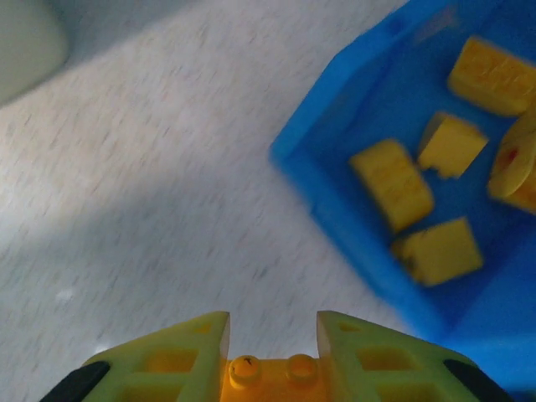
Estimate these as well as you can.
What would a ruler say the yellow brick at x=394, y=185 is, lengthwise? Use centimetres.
5.9 cm
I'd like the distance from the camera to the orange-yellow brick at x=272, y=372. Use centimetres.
7.9 cm
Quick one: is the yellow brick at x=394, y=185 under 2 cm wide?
nope
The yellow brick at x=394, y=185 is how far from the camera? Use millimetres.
217 mm
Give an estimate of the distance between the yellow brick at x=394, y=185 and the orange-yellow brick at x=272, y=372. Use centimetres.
17.0 cm
